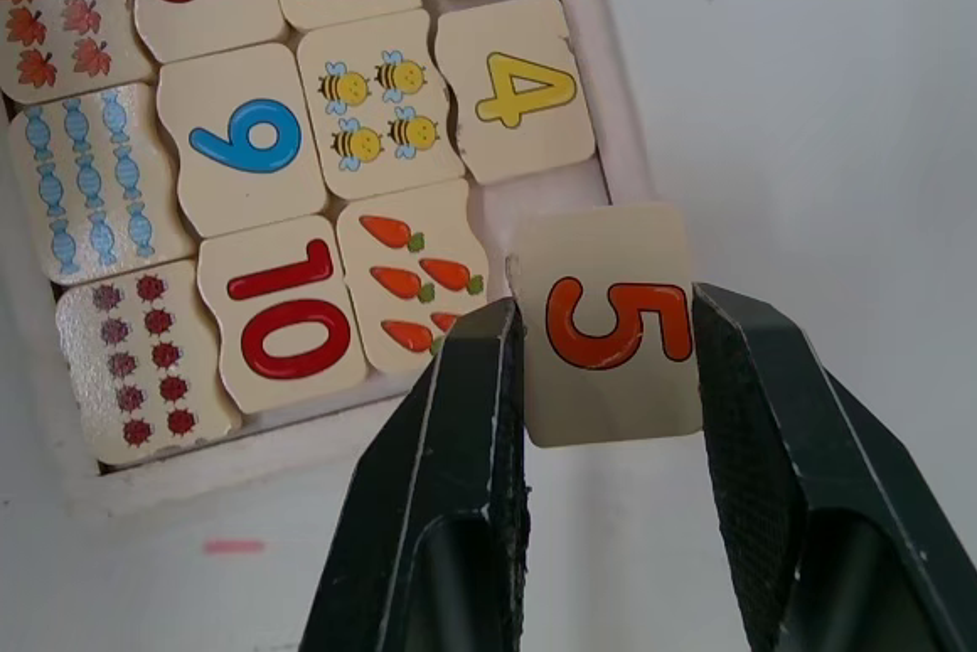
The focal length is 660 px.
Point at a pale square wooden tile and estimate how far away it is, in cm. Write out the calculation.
Position in the image: (605, 320)
Edge pixels: (594, 209), (615, 440)
Span in the image = √((615 - 594)² + (440 - 209)²) = 232 px
Physical span ≈ 3.5 cm
Depth = focal length · physical span / span in the image = 660 · 3.5 / 232 = 10.0 cm
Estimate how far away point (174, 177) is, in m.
0.13
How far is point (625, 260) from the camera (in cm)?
9.8
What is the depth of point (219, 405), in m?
0.13
